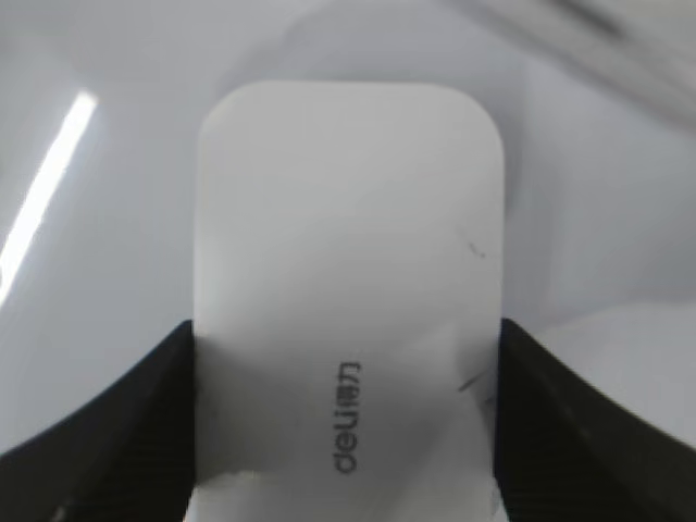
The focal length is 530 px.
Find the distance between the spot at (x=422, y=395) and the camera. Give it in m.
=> 0.105 meters
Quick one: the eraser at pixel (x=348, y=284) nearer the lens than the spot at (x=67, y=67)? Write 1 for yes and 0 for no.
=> 1
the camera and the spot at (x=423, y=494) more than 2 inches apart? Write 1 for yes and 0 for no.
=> 1
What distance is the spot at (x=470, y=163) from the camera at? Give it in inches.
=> 4.1 inches
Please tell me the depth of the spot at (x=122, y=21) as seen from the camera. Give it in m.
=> 0.123 meters
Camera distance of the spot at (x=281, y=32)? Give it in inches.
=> 4.8 inches
